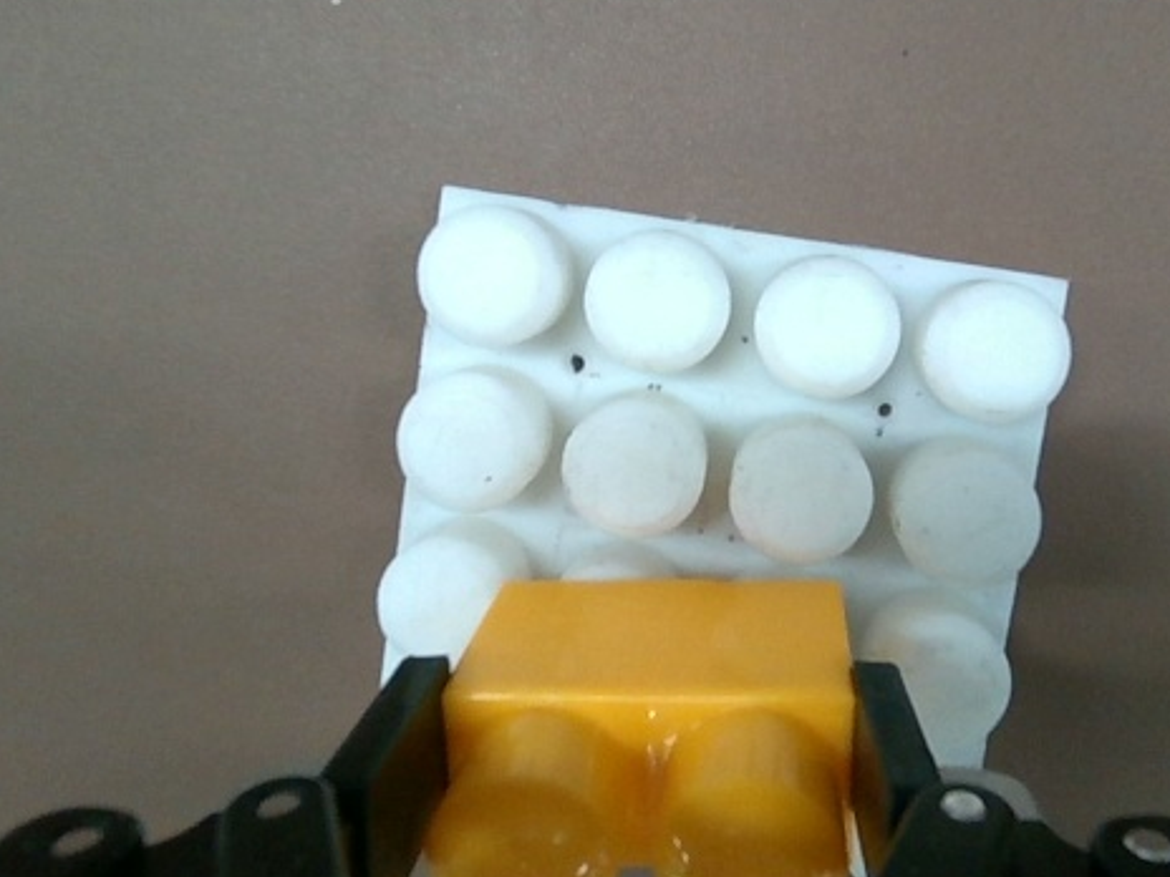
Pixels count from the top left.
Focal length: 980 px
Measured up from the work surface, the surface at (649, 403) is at 18 mm.
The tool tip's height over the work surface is 44 mm.
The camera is 202 mm above the work surface.
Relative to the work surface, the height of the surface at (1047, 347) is 22 mm.
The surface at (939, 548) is 21 mm above the work surface.
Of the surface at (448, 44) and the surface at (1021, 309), the surface at (1021, 309) is higher.
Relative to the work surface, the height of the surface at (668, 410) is 18 mm.
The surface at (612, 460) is 21 mm above the work surface.
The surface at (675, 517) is 22 mm above the work surface.
